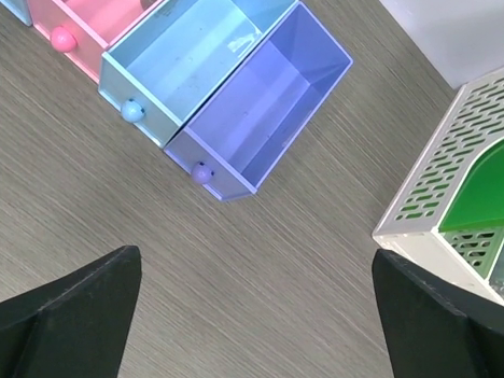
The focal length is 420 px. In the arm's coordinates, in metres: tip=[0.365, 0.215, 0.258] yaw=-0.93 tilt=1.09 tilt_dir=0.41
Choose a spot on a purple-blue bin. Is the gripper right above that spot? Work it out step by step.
Purple-blue bin: at (233, 142)
Where the gripper would land: (149, 268)
Gap right in the image ≈ 0.071 m
Gap up in the image ≈ 0.120 m
Image right, in the arm's axes = (cos(yaw), sin(yaw)) = (cos(-0.93), sin(-0.93)) = (0.598, -0.802)
Image up, in the arm's axes = (-sin(yaw), cos(yaw)) = (0.802, 0.598)
Move = gap right × image right + gap up × image up = 0.071 × (0.598, -0.802) + 0.120 × (0.802, 0.598) = (0.139, 0.015) m
Target = tip + move = (0.365, 0.215) + (0.139, 0.015) = (0.504, 0.230) m
Length of the move = √(0.139² + 0.015²) = 0.140 m
Lined up (within 0.02 m)? 0.140 ≥ 0.02, so no
